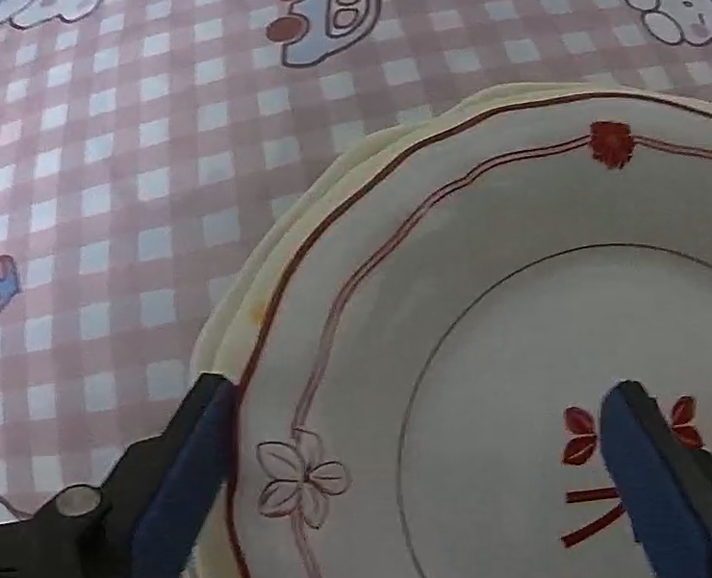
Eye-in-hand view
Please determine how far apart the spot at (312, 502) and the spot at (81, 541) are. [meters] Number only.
0.053
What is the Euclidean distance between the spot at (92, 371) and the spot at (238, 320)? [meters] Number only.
0.079
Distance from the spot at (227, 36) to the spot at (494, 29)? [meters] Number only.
0.111
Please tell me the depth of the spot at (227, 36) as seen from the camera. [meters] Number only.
0.228
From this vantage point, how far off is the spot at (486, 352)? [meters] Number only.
0.140
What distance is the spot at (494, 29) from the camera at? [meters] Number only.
0.215
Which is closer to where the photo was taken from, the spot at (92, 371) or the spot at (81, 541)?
spot at (81, 541)
